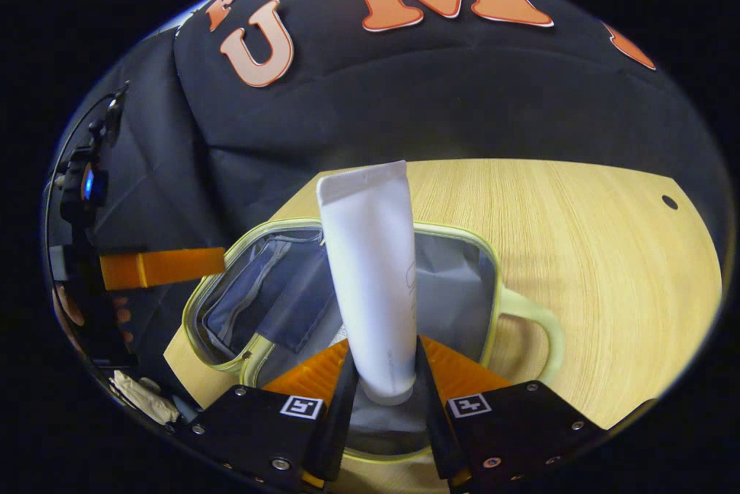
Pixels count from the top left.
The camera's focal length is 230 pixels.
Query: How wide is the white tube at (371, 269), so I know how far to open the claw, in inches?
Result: 1.4 inches or so.
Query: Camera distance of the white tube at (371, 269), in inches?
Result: It's about 3.4 inches away.
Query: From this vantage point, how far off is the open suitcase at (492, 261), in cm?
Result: Somewhere near 21.1 centimeters.
